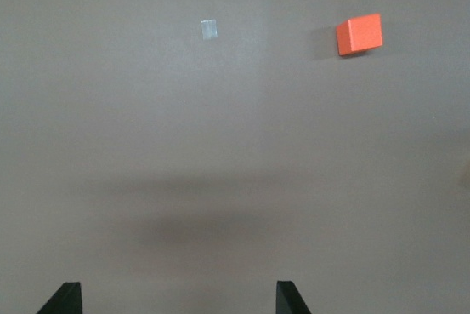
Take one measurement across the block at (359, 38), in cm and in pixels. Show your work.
Physical size ≈ 5.2 cm
Opposite edges: (356, 17), (362, 51)
Size in pixels = √((362 - 356)² + (51 - 17)²) = 35 px
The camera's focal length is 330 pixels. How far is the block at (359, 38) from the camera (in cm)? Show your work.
Distance from the camera = focal length × physical size / size in pixels = 330 × 5.2 / 35 = 49.0 cm
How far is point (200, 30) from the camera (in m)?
0.547
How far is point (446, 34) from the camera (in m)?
0.550
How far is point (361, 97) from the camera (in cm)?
56.9
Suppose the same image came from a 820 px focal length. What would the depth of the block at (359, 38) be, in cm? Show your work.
Distance from the camera = focal length × physical size / size in pixels = 820 × 5.2 / 35 = 121.8 cm
